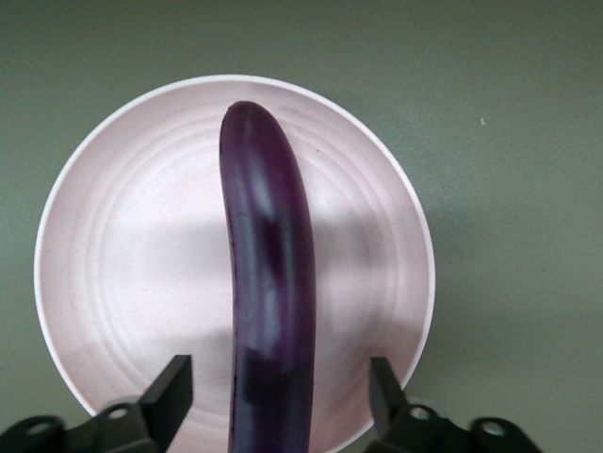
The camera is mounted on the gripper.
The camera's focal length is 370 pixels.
Which border of the frame, left or right, lies furthest from the pink plate located at (135, 292)?
Answer: Right.
If we cropped this photo down to only its left half, would the part of the pink plate located at (135, 292) still be in it?
Answer: Yes.
